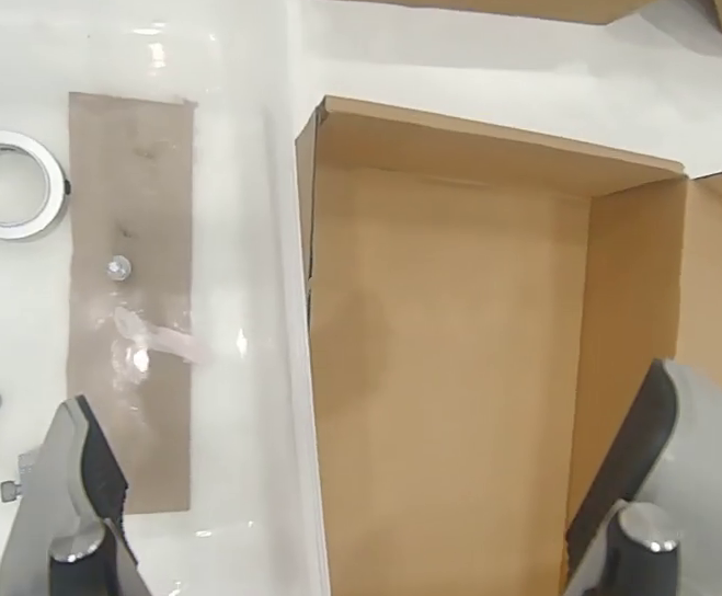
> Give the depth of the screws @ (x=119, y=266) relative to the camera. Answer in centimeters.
Looks like 27.1 centimeters.
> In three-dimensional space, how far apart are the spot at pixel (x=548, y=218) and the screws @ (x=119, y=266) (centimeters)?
Roughly 26.2 centimeters.
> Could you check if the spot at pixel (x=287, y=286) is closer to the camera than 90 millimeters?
No.
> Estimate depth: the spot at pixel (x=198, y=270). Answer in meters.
Its depth is about 0.286 meters.
